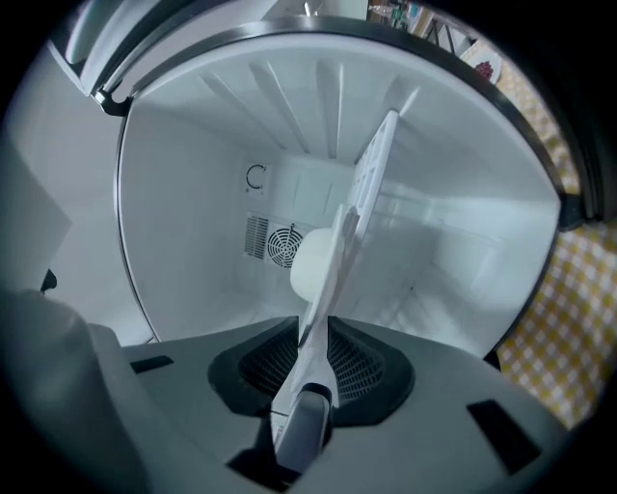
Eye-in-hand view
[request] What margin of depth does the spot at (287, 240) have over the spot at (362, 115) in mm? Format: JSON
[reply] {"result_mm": 196}
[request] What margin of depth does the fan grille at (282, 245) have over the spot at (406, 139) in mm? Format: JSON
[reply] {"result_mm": 192}
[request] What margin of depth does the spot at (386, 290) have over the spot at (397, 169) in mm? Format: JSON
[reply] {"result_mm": 118}
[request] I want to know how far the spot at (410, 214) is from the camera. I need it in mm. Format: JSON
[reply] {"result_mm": 228}
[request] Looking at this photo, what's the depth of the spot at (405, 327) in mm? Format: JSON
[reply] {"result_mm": 214}
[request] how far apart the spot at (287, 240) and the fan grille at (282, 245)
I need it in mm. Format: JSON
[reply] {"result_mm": 15}
